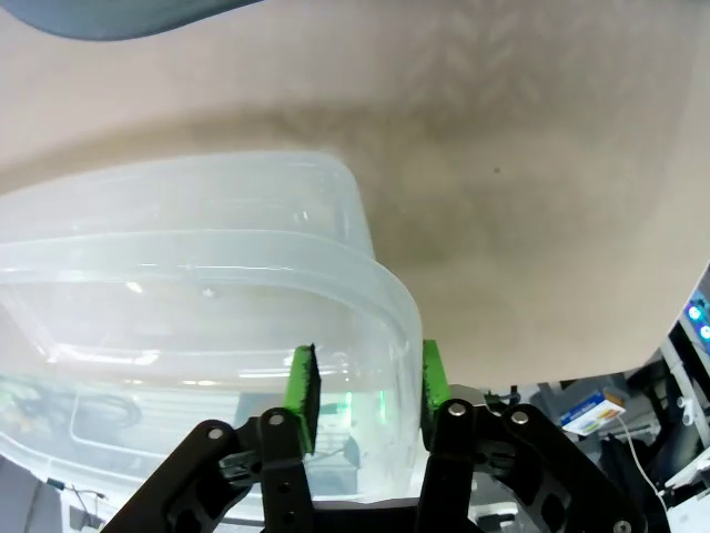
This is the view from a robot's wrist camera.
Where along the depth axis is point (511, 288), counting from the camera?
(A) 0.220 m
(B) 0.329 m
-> (A)
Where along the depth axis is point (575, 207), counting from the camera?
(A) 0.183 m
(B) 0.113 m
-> (A)
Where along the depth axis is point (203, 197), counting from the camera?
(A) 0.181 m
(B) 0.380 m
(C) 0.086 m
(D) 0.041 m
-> (A)
